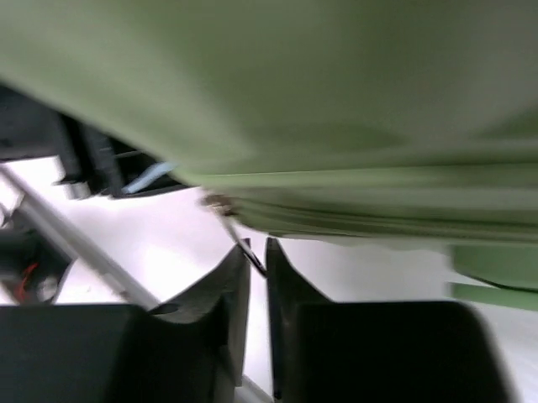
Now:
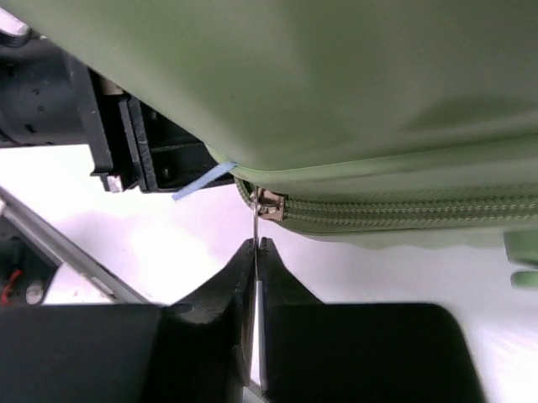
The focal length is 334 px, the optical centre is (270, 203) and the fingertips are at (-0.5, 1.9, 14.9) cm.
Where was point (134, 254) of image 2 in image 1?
[142, 252]
